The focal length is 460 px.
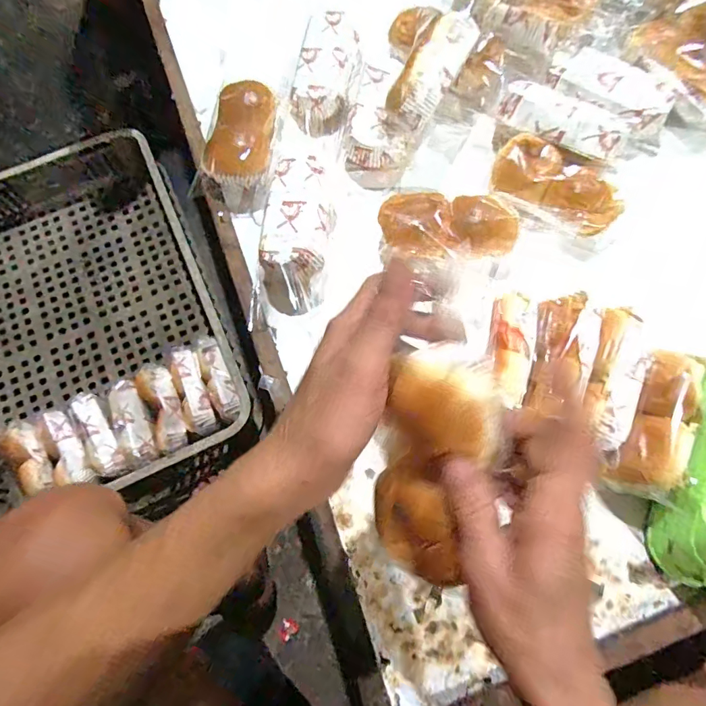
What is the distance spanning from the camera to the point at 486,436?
0.238 m

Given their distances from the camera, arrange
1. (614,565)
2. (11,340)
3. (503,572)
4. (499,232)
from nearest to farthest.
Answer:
(503,572) < (614,565) < (499,232) < (11,340)

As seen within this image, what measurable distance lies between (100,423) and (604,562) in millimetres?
657

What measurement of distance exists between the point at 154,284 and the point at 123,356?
134 mm

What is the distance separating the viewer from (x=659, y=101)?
0.503 meters

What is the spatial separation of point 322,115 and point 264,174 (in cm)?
10.3

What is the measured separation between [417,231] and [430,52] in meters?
0.173

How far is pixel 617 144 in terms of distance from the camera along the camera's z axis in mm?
489

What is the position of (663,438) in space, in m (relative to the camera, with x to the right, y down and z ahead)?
(0.258, 0.071, 0.384)

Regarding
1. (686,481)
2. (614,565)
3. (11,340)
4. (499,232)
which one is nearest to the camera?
(686,481)

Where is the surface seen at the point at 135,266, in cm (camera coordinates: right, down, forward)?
(-38.8, -15.5, 82.2)

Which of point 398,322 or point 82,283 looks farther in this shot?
point 82,283

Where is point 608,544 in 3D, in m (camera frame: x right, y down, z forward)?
(0.229, 0.172, 0.414)

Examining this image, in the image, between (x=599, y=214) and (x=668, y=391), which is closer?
(x=668, y=391)

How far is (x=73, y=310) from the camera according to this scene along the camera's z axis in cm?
79.6

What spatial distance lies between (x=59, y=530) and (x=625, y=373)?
1.471 ft

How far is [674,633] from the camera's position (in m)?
0.378

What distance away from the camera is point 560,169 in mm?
494

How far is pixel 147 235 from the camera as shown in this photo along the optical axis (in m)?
0.843

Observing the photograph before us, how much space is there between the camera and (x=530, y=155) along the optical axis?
49.1 centimetres

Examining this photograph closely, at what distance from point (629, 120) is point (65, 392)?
0.868 meters

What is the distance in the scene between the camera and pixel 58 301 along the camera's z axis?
0.802 metres

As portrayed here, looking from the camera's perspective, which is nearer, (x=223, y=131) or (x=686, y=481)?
(x=686, y=481)
